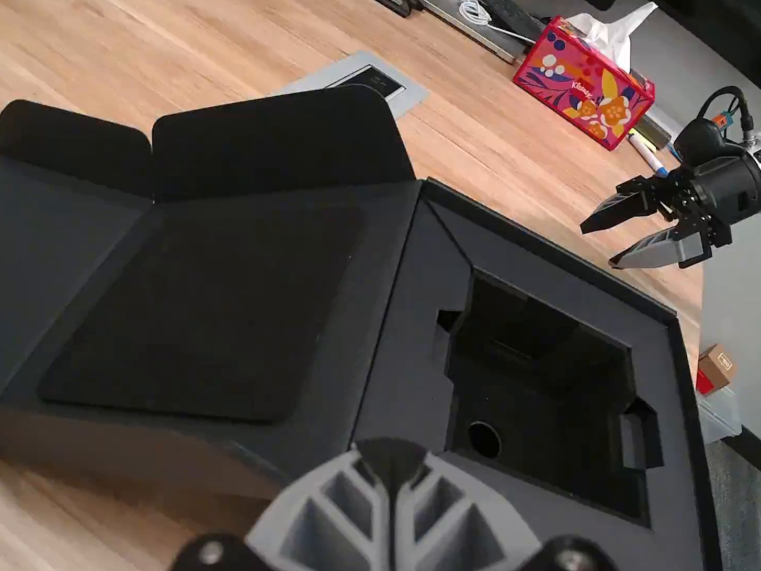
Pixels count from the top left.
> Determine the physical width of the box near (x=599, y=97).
0.119 metres.
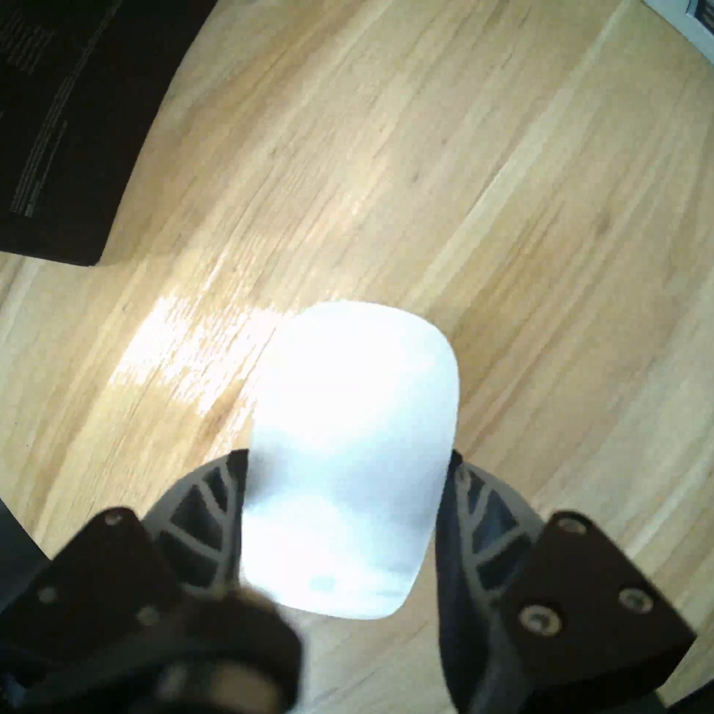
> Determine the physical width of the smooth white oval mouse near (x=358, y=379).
0.057 metres.
